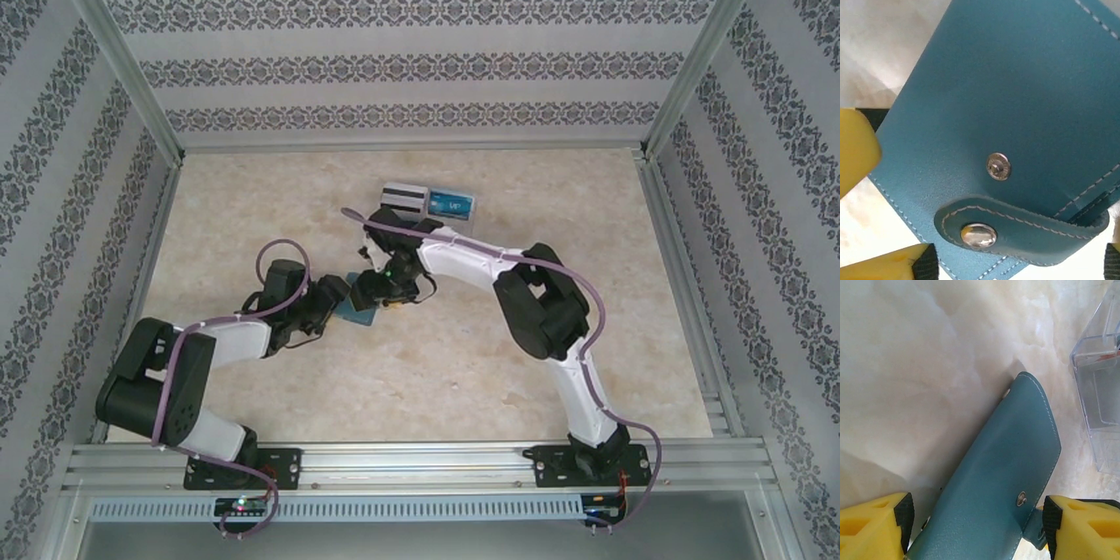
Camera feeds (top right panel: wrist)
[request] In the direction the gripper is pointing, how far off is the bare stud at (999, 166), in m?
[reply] Around 0.009 m
